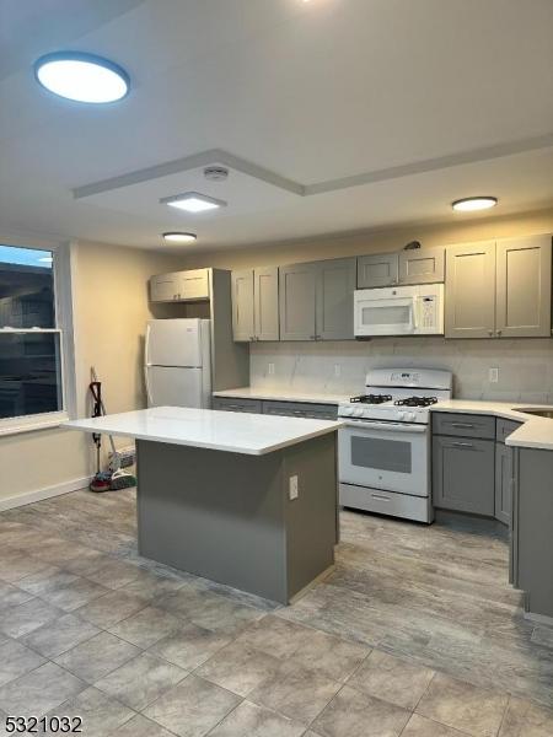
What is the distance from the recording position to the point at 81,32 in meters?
1.58

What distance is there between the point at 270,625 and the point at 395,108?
2474 millimetres

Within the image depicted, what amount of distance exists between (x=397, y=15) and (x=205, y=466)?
231 cm

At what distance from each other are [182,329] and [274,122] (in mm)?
3031

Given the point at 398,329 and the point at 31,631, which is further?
the point at 398,329

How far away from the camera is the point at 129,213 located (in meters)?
3.81

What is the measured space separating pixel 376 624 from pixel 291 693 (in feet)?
2.16

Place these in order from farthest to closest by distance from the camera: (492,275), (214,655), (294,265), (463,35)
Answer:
(294,265)
(492,275)
(214,655)
(463,35)

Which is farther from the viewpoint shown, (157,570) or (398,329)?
(398,329)

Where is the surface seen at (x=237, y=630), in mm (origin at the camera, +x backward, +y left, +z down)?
(-2467, 189, 1278)

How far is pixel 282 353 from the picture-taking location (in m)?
5.33

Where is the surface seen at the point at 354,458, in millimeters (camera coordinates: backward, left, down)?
(-4148, -639, 740)

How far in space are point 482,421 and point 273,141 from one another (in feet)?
7.91

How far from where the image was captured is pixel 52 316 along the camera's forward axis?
4.85m

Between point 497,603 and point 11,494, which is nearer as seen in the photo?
point 497,603

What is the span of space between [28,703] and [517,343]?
12.7ft

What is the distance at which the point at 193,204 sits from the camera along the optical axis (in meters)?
3.45

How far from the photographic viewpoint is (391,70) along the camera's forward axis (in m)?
1.87

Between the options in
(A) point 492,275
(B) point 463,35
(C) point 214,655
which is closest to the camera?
(B) point 463,35

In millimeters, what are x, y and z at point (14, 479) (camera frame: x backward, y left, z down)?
(-4430, 2294, 973)

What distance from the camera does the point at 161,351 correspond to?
5.23 meters

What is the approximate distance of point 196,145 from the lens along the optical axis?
2.54 meters

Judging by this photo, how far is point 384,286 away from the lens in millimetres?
4281
